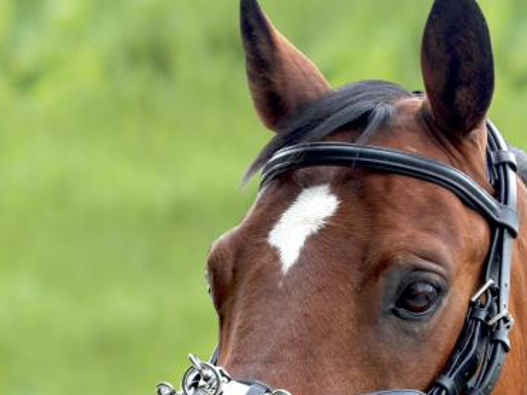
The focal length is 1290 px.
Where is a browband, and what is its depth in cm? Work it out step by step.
Location: (399, 168)
Opposite edges: (280, 151), (516, 210)
Span in the image = √((516 − 280)² + (210 − 151)²) = 243 px
Physical span ≈ 26.0 cm
Depth = focal length × physical span ÷ span in the image = 1290 × 26.0 ÷ 243 = 138.0 cm
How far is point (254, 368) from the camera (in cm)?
126.9
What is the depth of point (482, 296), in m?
1.379
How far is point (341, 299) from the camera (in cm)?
129.5
